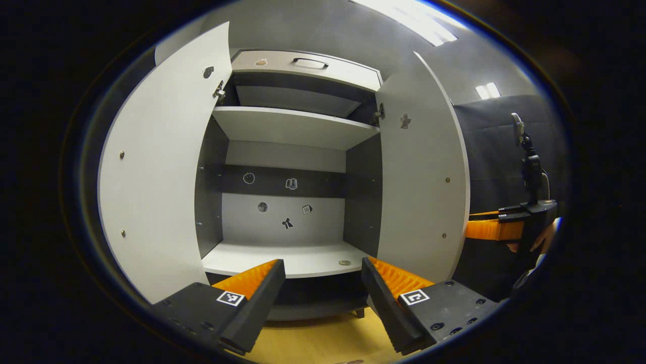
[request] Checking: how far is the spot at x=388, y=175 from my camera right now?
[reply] 38 centimetres
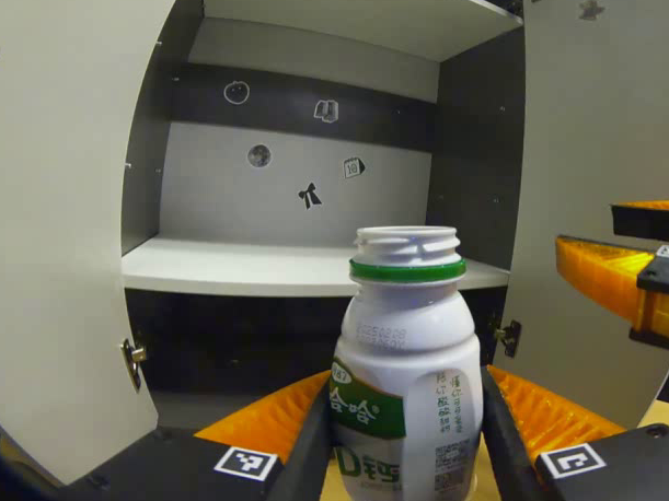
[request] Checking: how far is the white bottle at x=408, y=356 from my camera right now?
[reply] 10 centimetres
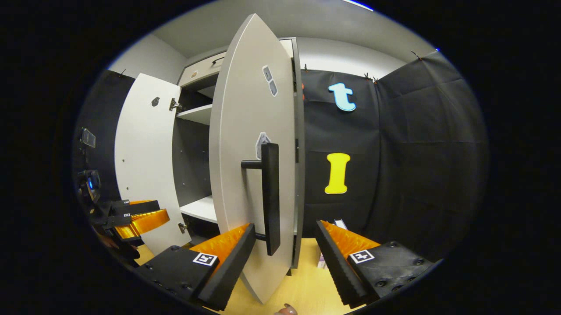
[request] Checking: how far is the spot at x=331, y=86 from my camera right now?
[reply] 90 centimetres
